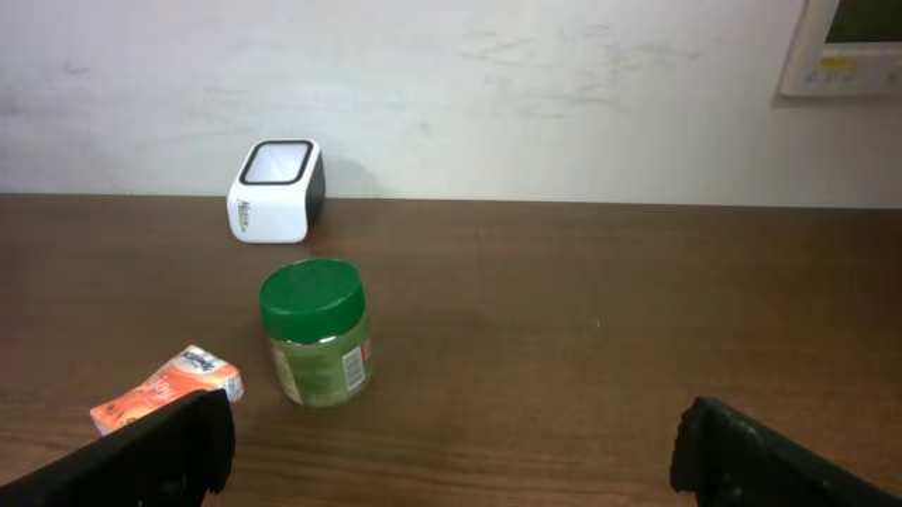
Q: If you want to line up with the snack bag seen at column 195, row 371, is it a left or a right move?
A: Left.
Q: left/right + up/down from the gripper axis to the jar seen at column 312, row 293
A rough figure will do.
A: 9 centimeters to the left; 7 centimeters down.
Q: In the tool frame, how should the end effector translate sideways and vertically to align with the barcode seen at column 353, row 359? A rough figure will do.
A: 6 centimeters to the left; 12 centimeters down.
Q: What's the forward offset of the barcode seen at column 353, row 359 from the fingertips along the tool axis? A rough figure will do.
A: Roughly 17 centimeters.
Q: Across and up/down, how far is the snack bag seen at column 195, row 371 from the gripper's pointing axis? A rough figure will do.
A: 17 centimeters to the left; 13 centimeters down.
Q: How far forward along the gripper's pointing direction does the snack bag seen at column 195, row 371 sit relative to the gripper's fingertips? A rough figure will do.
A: Roughly 17 centimeters.
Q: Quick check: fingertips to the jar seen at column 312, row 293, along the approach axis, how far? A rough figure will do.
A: Roughly 18 centimeters.
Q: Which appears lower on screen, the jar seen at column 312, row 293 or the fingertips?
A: The fingertips.
